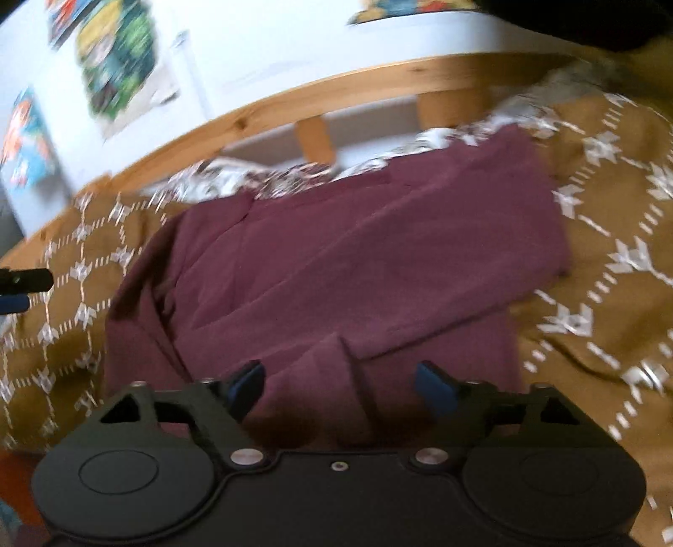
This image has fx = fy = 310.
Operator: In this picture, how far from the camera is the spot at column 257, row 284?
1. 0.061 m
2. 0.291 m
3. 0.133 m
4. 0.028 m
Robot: 2. 0.291 m
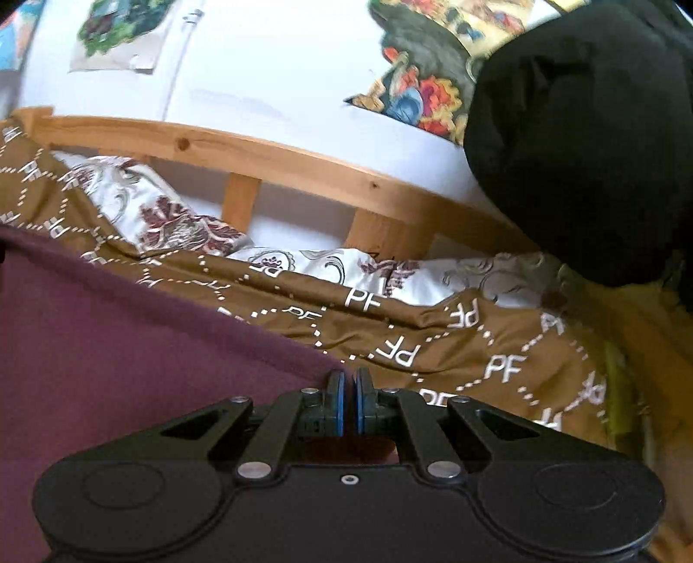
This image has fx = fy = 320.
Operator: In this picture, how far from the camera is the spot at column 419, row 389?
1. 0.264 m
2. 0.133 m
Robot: 1. 0.264 m
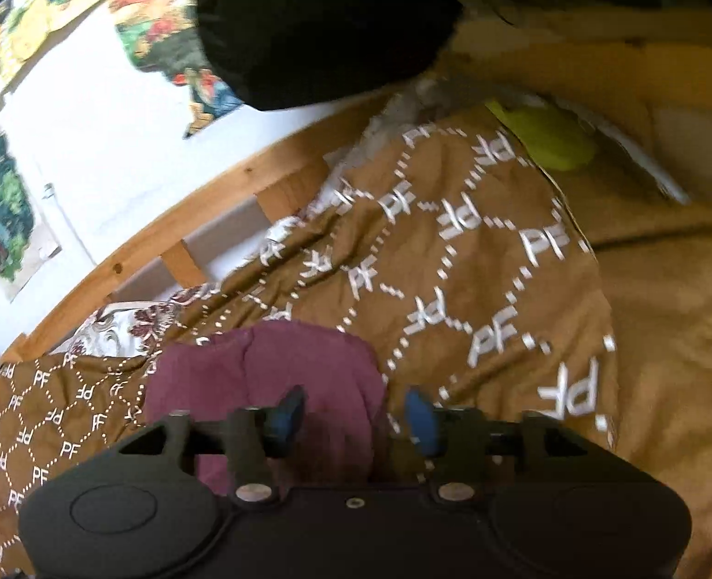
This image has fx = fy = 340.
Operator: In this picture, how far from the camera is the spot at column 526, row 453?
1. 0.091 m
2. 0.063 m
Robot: 2. 0.063 m
